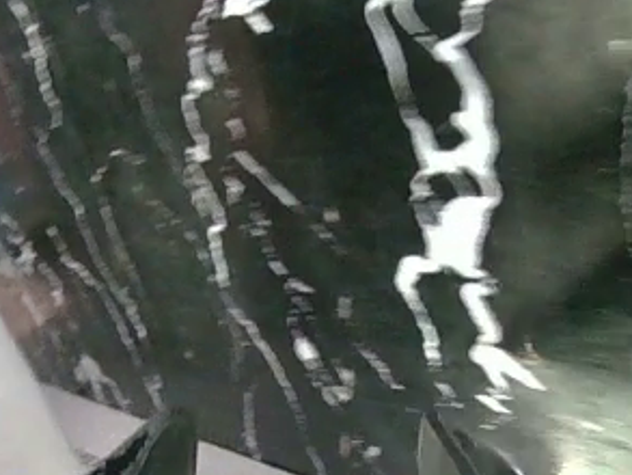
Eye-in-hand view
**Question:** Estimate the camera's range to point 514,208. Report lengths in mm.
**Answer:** Approximately 136 millimeters

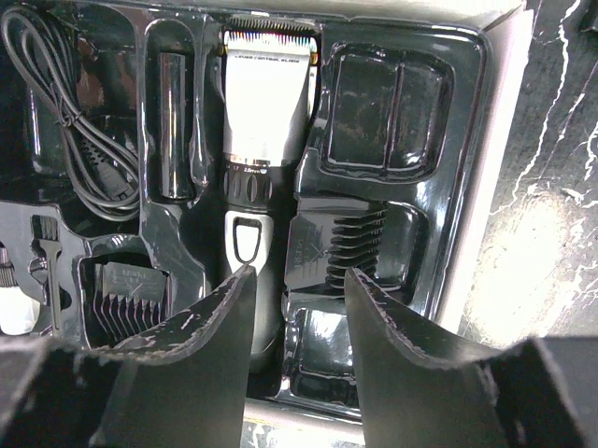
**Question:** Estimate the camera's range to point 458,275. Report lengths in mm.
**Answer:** Approximately 162 millimeters

